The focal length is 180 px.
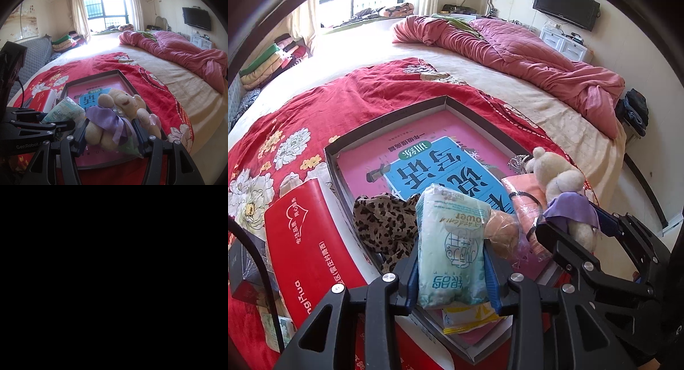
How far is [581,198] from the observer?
4.00 inches

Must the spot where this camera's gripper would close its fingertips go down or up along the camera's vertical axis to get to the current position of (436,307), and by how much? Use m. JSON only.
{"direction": "down", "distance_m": 0.021}

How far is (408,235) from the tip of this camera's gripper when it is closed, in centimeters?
3.6

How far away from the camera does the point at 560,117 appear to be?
14.47 inches

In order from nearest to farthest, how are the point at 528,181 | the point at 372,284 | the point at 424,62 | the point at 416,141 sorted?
the point at 372,284 < the point at 528,181 < the point at 416,141 < the point at 424,62

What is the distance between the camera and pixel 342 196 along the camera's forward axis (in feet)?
0.537

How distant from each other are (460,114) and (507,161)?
0.116m

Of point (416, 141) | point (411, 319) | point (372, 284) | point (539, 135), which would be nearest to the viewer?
point (372, 284)

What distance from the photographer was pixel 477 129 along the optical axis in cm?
26.8

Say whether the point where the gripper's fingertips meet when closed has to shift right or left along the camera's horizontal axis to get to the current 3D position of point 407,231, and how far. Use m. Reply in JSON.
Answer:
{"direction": "left", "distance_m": 0.036}

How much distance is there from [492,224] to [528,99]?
40.5 centimetres

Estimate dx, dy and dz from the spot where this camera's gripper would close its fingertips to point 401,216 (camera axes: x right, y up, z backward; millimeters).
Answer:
(-41, 21, 0)

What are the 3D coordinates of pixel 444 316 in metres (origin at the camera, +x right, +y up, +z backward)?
(-0.009, -0.098, -0.123)

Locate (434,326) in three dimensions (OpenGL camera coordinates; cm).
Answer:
(-1.8, -11.1, -12.2)

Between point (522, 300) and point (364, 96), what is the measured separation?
43.6 cm

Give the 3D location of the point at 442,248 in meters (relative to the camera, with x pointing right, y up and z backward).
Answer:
(-0.007, -0.026, -0.091)

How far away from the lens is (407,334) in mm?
73

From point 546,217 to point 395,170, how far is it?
0.180 metres

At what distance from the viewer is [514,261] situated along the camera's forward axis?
6.83 inches

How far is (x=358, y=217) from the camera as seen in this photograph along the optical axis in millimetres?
126

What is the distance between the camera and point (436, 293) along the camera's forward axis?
7.9 centimetres

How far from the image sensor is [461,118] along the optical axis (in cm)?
27.9

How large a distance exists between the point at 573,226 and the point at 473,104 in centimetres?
29.9

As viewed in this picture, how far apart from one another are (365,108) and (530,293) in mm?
367

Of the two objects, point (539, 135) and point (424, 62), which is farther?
point (424, 62)

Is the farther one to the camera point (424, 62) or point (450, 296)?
point (424, 62)

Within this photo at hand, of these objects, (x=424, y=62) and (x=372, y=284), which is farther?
(x=424, y=62)
